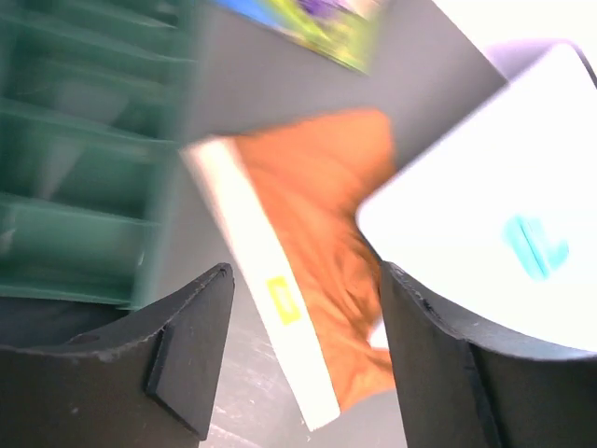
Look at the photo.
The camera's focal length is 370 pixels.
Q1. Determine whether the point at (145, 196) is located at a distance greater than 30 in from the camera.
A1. No

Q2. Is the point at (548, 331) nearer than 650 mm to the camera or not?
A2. Yes

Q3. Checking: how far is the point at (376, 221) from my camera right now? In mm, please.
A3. 359

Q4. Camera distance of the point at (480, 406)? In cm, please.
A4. 6.2

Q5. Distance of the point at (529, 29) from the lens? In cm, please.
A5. 39.3

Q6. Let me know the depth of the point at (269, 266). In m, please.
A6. 0.359

